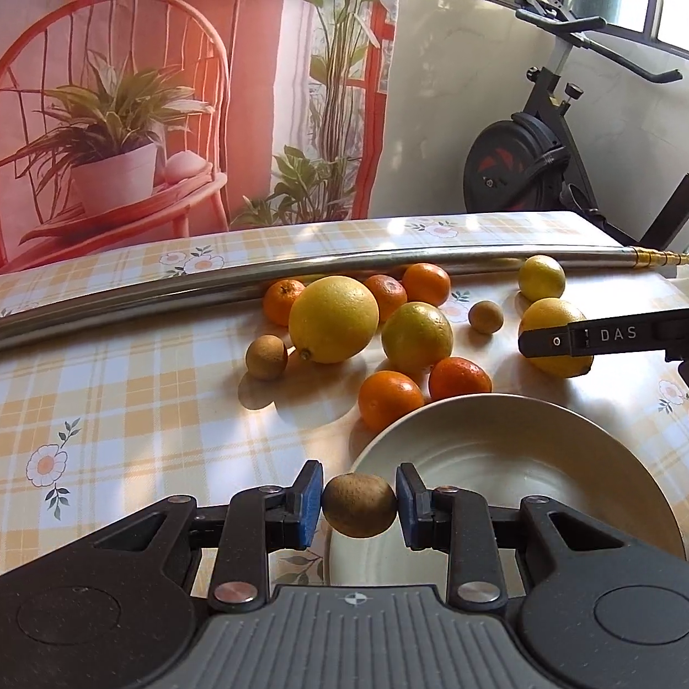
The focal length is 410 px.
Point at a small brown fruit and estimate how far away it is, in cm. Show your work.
Location: (358, 505)
Edge pixels: (359, 473), (359, 538)
Apparent span = 538 - 473 = 65 px
Actual span: about 2.2 cm
Depth = focal length * actual span / apparent span = 410 * 2.2 / 65 = 13.9 cm
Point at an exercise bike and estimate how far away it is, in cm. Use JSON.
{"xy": [546, 154], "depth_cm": 97.1}
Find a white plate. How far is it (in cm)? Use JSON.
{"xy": [503, 436], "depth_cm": 22.8}
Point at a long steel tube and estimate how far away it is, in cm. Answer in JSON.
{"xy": [171, 293], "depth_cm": 28.2}
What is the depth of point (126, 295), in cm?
27.1
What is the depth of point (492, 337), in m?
0.315
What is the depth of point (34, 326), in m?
0.248
